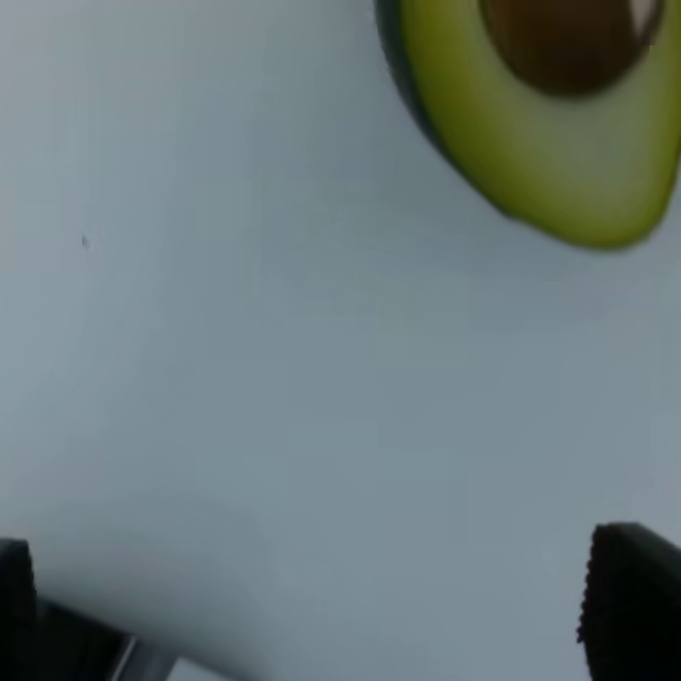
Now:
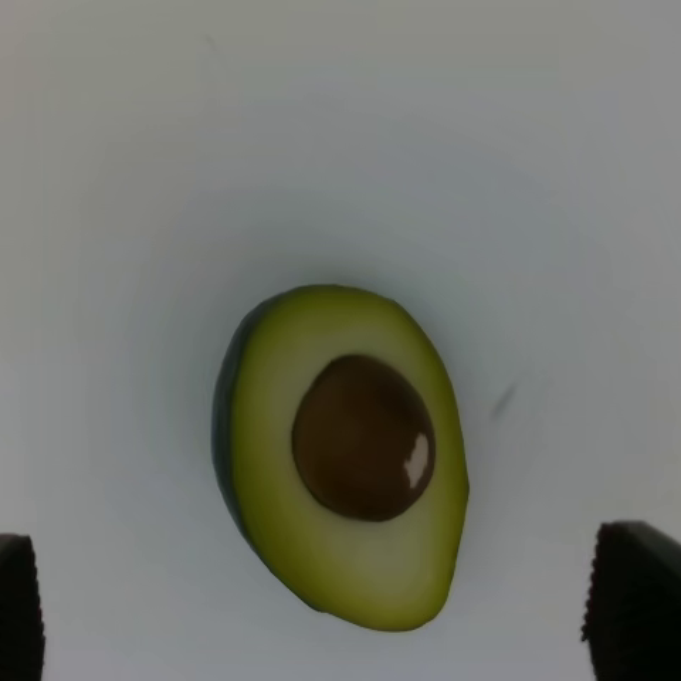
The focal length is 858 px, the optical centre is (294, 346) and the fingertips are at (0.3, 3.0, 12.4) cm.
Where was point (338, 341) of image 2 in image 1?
out of view
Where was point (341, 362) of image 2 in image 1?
out of view
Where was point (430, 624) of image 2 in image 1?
[643, 249]
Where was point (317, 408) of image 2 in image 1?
out of view
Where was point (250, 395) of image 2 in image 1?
out of view
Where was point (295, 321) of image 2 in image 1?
out of view
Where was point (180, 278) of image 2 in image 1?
out of view
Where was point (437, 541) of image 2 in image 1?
[660, 131]
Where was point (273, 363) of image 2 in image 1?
out of view
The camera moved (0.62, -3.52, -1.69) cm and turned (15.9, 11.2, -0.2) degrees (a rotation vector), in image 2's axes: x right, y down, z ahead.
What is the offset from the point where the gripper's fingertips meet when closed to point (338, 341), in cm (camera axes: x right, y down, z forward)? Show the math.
Match in image 1: out of view, so can't triangulate
Estimated depth: about 20.2 cm
Right of the camera = (x - centre x) * depth / focal length = (338 - 294) * 20.2 / 858 = 1.0 cm
Down from the camera = (y - centre y) * depth / focal length = (341 - 346) * 20.2 / 858 = -0.1 cm
From the fingertips = (right, down, depth) - fingertips = (1.0, -0.1, 20.2) - (0.3, 3.0, 12.4) = (0.7, -3.1, 7.8) cm
Would closing now pinch that exact spot? no
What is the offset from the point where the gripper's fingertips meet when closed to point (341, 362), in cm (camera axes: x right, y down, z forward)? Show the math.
Match in image 1: out of view, so can't triangulate
Estimated depth: about 20.0 cm
Right of the camera = (x - centre x) * depth / focal length = (341 - 294) * 20.0 / 858 = 1.1 cm
Down from the camera = (y - centre y) * depth / focal length = (362 - 346) * 20.0 / 858 = 0.4 cm
From the fingertips = (right, down, depth) - fingertips = (1.1, 0.4, 20.0) - (0.3, 3.0, 12.4) = (0.8, -2.6, 7.6) cm
Would closing now pinch that exact spot? no
